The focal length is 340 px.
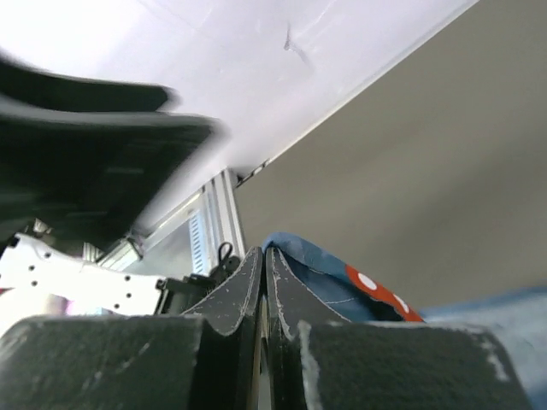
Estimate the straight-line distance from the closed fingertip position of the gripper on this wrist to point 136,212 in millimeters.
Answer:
68

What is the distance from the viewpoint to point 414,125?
1.475ft

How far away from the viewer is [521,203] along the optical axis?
1.106 feet

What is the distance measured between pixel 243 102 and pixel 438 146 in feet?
1.14

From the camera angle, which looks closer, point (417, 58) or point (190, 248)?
point (417, 58)

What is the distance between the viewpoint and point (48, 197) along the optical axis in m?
0.14

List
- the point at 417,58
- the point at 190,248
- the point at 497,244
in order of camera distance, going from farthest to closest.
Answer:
the point at 190,248
the point at 417,58
the point at 497,244

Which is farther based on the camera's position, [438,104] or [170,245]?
[170,245]

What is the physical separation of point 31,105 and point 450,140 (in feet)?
1.39

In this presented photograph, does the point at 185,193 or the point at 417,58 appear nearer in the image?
the point at 417,58

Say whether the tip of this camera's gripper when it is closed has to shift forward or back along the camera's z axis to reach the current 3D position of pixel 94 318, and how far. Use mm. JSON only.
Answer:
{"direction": "back", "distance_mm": 116}

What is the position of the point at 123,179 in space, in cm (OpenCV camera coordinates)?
(-7.1, -1.4, 15.2)

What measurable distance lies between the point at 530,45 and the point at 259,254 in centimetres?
45.6

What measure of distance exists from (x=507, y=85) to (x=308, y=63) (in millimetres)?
302

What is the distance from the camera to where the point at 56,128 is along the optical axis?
0.13m

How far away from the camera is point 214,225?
65.1 centimetres

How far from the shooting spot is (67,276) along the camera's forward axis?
15.77 inches

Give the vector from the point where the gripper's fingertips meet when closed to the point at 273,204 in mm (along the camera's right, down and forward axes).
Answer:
(-2, -30, 428)

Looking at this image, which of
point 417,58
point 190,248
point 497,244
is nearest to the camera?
point 497,244

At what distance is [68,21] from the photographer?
444 mm

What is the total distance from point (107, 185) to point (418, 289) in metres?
0.34

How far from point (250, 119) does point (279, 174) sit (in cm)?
13.1

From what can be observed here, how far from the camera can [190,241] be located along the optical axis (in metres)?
0.69

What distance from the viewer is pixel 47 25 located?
0.44 m

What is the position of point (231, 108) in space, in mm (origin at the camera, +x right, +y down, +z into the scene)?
(-84, -189, 611)

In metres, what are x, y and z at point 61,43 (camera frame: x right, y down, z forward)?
(-0.308, -0.238, 0.464)

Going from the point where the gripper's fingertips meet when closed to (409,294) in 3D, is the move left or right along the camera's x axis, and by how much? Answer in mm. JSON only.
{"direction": "right", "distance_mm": 155}
